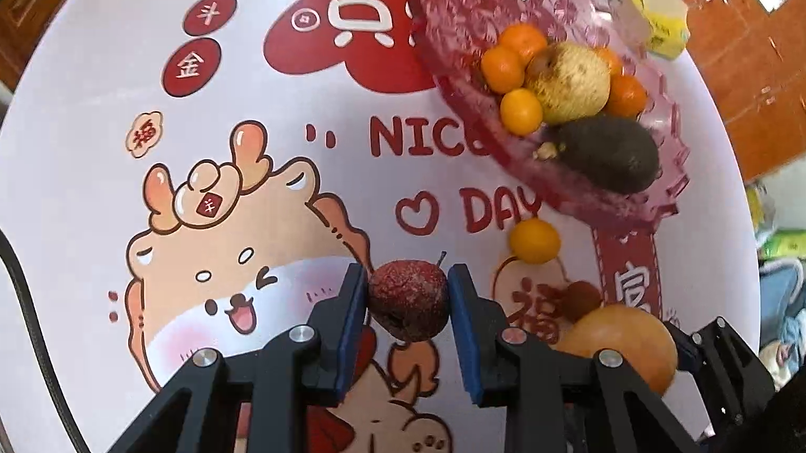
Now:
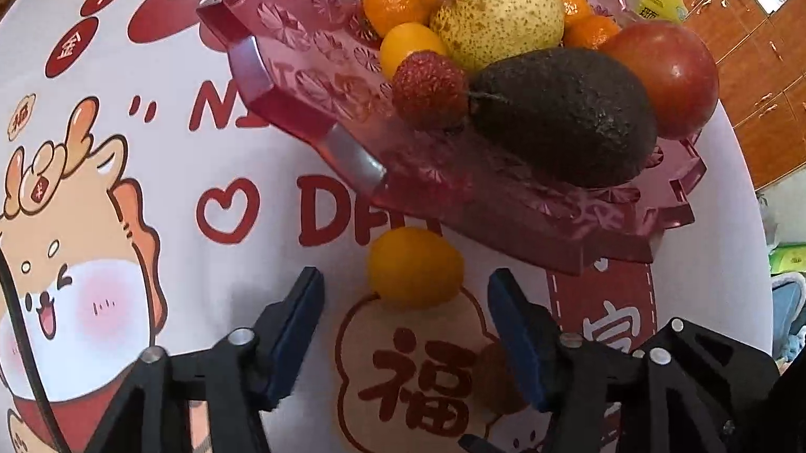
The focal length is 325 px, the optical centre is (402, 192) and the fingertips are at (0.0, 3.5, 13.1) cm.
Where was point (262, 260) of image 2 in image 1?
[446, 243]
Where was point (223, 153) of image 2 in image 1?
[404, 173]
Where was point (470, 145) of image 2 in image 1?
[560, 171]
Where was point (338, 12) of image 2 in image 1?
[464, 69]
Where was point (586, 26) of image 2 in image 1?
[619, 82]
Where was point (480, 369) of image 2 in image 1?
[564, 300]
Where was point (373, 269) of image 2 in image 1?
[509, 245]
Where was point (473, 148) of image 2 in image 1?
[562, 173]
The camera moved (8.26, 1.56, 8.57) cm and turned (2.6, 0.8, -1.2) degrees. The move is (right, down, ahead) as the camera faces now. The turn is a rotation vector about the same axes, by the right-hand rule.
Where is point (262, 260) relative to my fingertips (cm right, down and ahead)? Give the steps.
Same point in image 1: (446, 243)
Lens distortion: small
Without the rotation = (446, 243) rotated by (-2.6, -0.8, 1.2) degrees = (440, 259)
Disparity in x = 440 - 262 = 178 px
Pixels from centre = 440 - 402 = 38 px
Depth = (focal length × move right - pixels from centre × move ahead) / disparity = (325 × 8.26 - 38 × 8.57) / 178 = (2684.5 - 325.66) / 178 = 2358.84 / 178 = 13.3 cm
Right of the camera ≈ -6.2 cm
Down from the camera ≈ 3.0 cm
From the fingertips = (right, down, depth) - fingertips = (-6.2, 3.0, 13.3) - (0.0, 3.5, 13.1) = (-6.2, -0.5, 0.2) cm
Is that point where the fingertips would close? no
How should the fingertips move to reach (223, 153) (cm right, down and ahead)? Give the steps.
Same point in image 1: (404, 173)
Lens distortion: too large to triangulate
Estimated depth ≈ 13.4 cm
Right of the camera ≈ -8.3 cm
Down from the camera ≈ -1.8 cm
From the fingertips = (right, down, depth) - fingertips = (-8.3, -1.8, 13.4) - (0.0, 3.5, 13.1) = (-8.3, -5.3, 0.3) cm
Is that point where the fingertips would close? no
